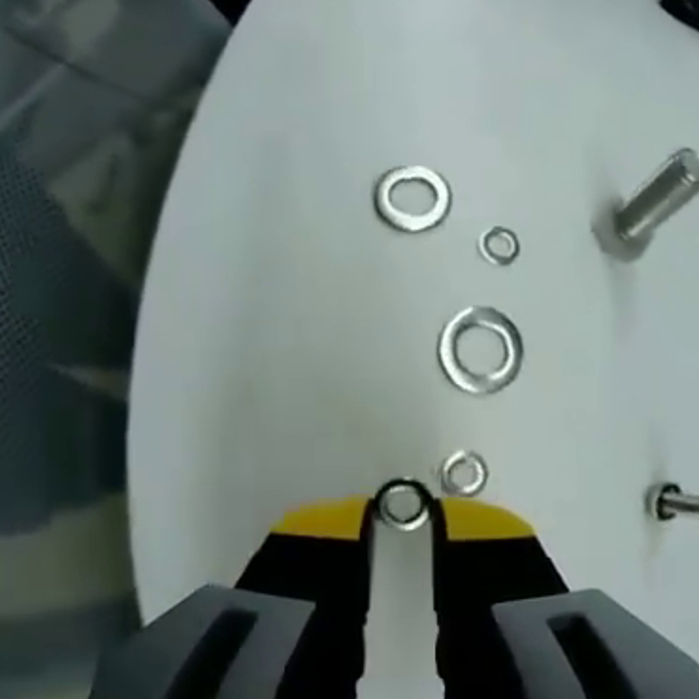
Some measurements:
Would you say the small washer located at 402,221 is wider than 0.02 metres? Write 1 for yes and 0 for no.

1

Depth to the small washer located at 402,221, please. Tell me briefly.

Around 0.173 metres.

